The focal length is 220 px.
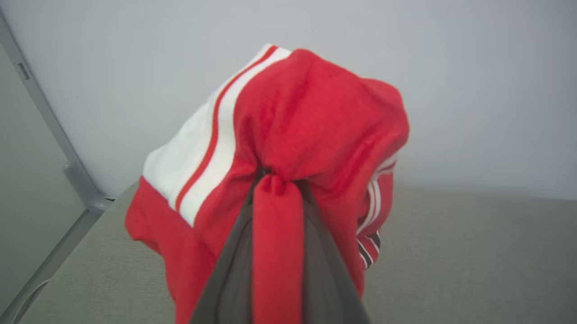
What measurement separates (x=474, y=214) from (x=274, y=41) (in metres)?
0.510

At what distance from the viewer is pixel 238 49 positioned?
44.8 centimetres

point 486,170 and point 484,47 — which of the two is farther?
point 486,170

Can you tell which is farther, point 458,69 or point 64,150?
point 64,150

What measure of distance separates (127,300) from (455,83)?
679mm

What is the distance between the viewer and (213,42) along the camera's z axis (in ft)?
1.448

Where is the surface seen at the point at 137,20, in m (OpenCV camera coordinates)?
(-0.295, -0.269, 0.424)

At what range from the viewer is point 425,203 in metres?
0.418

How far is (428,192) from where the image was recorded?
44.9cm

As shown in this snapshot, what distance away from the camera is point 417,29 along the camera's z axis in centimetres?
40.9

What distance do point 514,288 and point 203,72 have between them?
65.1 cm

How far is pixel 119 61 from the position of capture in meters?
0.472

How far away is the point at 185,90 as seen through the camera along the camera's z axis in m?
0.501

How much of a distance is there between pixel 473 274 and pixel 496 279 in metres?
0.035

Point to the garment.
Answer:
(307, 126)

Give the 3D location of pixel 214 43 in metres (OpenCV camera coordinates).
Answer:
(-0.146, -0.228, 0.443)

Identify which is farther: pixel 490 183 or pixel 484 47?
pixel 490 183

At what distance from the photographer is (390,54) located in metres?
0.438
